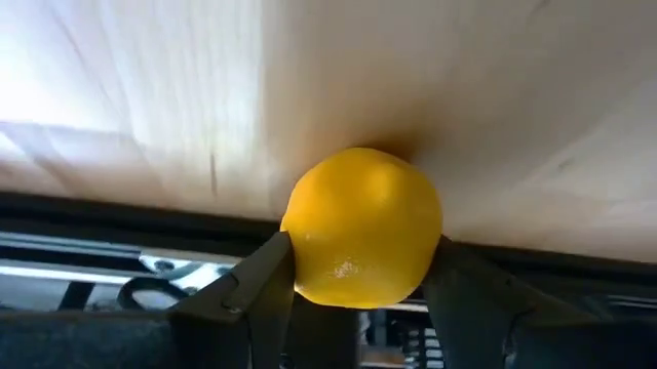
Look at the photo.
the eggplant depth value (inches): eggplant not found
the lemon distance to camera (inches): 3
